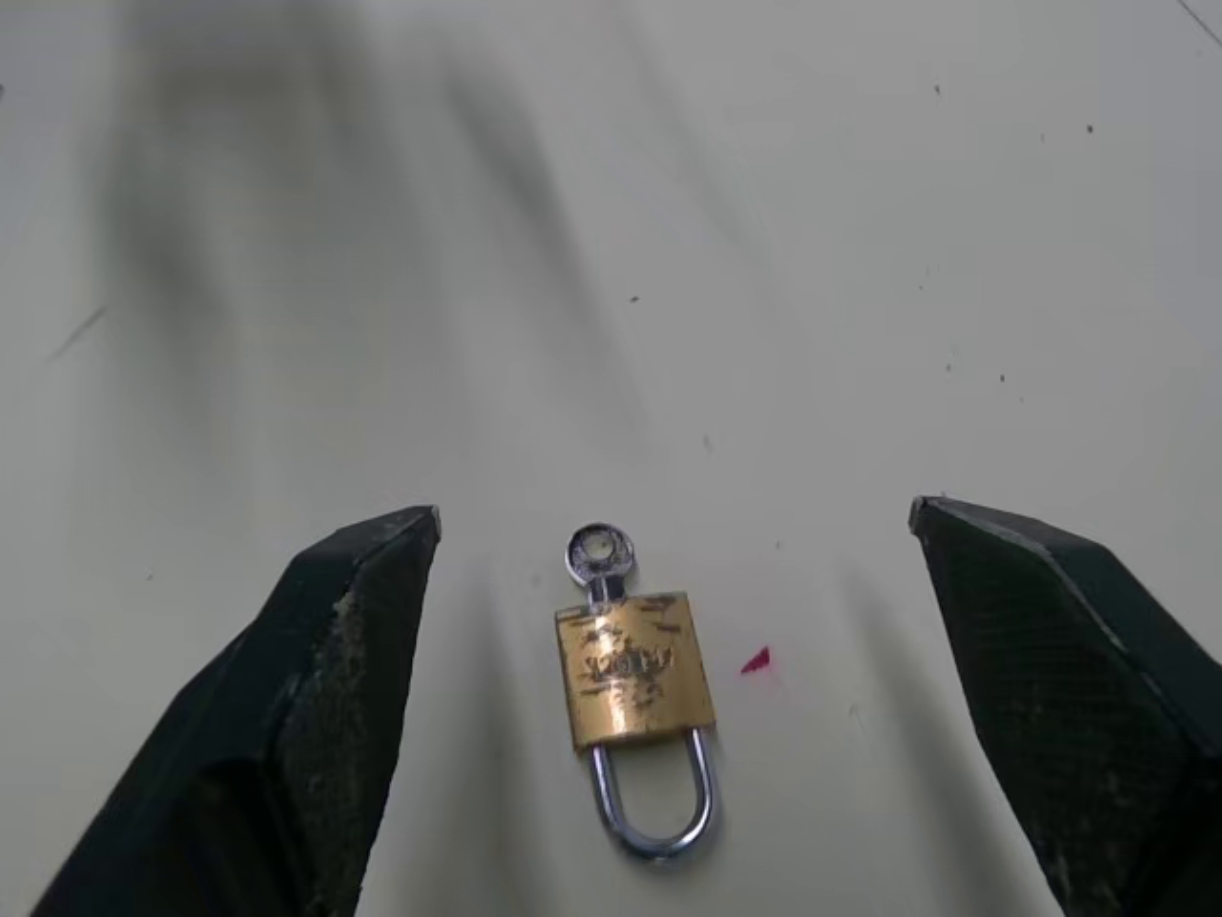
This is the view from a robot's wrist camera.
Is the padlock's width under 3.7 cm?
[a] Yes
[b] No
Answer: a
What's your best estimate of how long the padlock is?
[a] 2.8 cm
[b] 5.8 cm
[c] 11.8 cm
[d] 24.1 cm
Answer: b
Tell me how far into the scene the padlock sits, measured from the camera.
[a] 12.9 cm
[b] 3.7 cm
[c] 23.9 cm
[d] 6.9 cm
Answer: a
